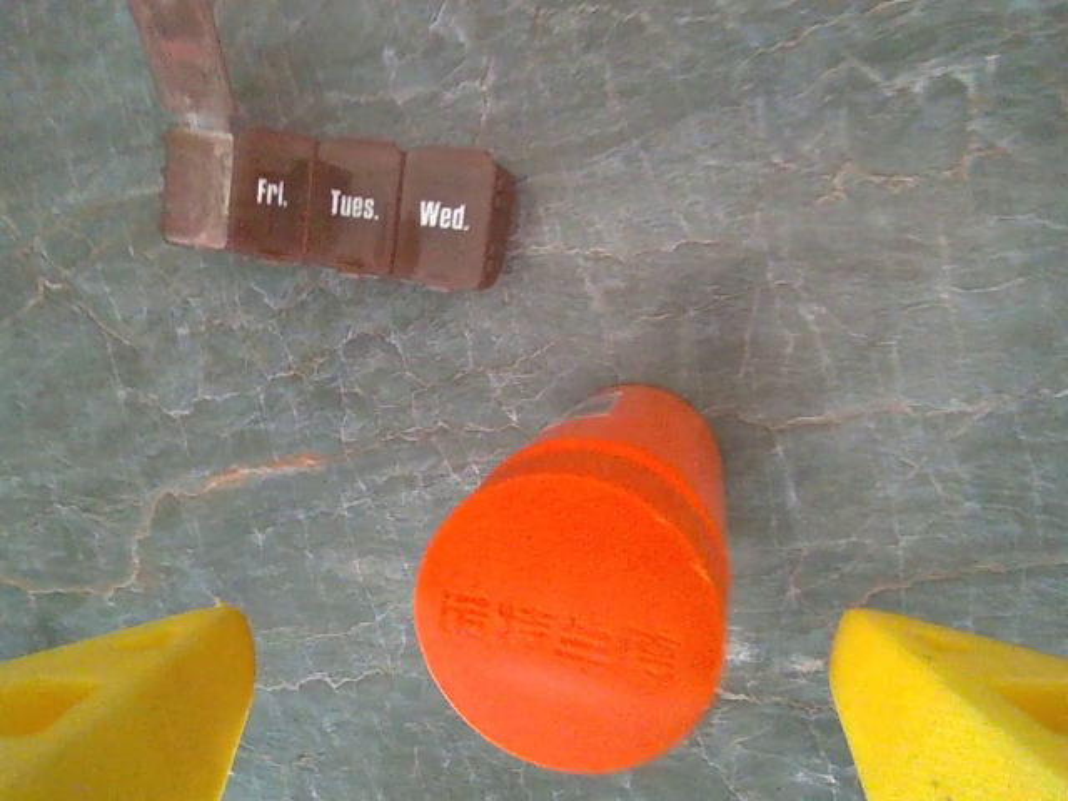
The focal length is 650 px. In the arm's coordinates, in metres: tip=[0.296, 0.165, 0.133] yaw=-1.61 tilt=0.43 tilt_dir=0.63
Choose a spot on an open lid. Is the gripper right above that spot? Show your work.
Open lid: at (181, 59)
Spot straight below the gripper: (558, 613)
Offset right in the image ≈ -0.136 m
Offset up in the image ≈ 0.124 m
Image right, in the arm's axes = (cos(yaw), sin(yaw)) = (cos(-1.61), sin(-1.61)) = (-0.039, -0.999)
Image up, in the arm's axes = (-sin(yaw), cos(yaw)) = (0.999, -0.039)
Move = offset right · image right + offset up · image up = -0.136 · (-0.039, -0.999) + 0.124 · (0.999, -0.039) = (0.129, 0.131) m
New position = tip + move = (0.296, 0.165) + (0.129, 0.131) = (0.425, 0.296) m
Distance to move = √(0.129² + 0.131²) = 0.184 m
Lined up (within 0.02 m)? 0.184 ≥ 0.02, so no
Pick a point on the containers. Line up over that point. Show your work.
Containers: at (334, 201)
Spot straight below the gripper: (558, 613)
Offset right in the image ≈ -0.090 m
Offset up in the image ≈ 0.081 m
Image right, in the arm's axes = (cos(yaw), sin(yaw)) = (cos(-1.61), sin(-1.61)) = (-0.039, -0.999)
Image up, in the arm's axes = (-sin(yaw), cos(yaw)) = (0.999, -0.039)
Move = offset right · image right + offset up · image up = -0.090 · (-0.039, -0.999) + 0.081 · (0.999, -0.039) = (0.084, 0.087) m
New position = tip + move = (0.296, 0.165) + (0.084, 0.087) = (0.380, 0.252) m
Distance to move = √(0.084² + 0.087²) = 0.121 m
Lined up already (within 0.02 m)? 0.121 ≥ 0.02, so no
